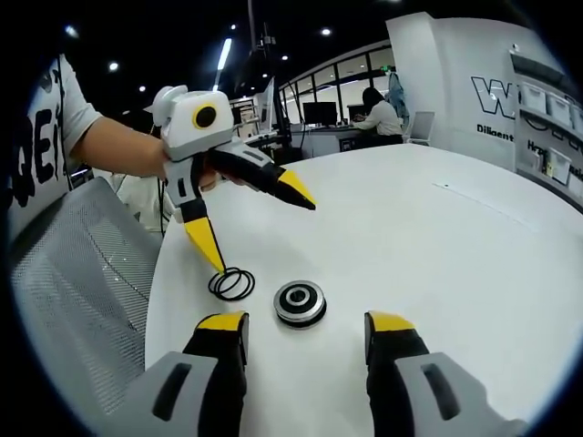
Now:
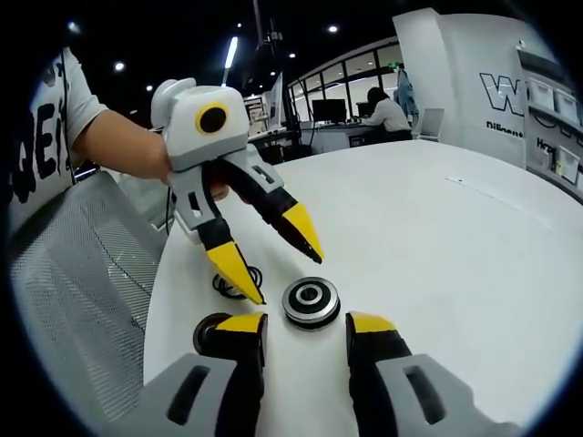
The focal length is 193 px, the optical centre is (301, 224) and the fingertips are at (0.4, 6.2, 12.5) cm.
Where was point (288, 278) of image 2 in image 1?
[279, 280]
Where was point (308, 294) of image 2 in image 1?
[297, 296]
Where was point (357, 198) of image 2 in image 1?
[345, 204]
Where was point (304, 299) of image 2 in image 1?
[293, 301]
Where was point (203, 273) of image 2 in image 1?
[199, 275]
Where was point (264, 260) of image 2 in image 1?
[257, 264]
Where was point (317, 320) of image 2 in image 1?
[305, 319]
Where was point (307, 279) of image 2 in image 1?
[296, 282]
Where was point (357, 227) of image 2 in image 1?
[345, 231]
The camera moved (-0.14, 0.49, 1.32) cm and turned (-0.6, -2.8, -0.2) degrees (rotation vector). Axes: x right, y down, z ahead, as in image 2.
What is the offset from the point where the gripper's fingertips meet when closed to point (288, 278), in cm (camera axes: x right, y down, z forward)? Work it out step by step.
Match in image 1: (279, 280)
Lens distortion: small
With the camera's turn undone = (279, 280) rotated by (0.6, 2.8, 0.2) degrees = (288, 278)
Parallax in x = 288 - 288 = 0 px, too small to triangulate
Estimated depth ≈ 18.4 cm
Right of the camera ≈ -1.3 cm
Down from the camera ≈ 5.3 cm
From the fingertips = (right, down, depth) - fingertips = (-1.3, 5.3, 18.4) - (0.4, 6.2, 12.5) = (-1.7, -0.9, 5.9) cm
Would the fingertips close on that exact spot? no
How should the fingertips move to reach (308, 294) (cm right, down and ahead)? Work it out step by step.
Match in image 1: (297, 296)
Lens distortion: small
With the camera's turn undone = (297, 296) rotated by (0.6, 2.8, 0.2) degrees = (306, 294)
Parallax in x = 306 - 308 = -2 px, too small to triangulate
Estimated depth ≈ 14.0 cm
Right of the camera ≈ 0.5 cm
Down from the camera ≈ 5.4 cm
From the fingertips = (right, down, depth) - fingertips = (0.5, 5.4, 14.0) - (0.4, 6.2, 12.5) = (0.1, -0.8, 1.5) cm
Would the fingertips close on that exact spot? maybe
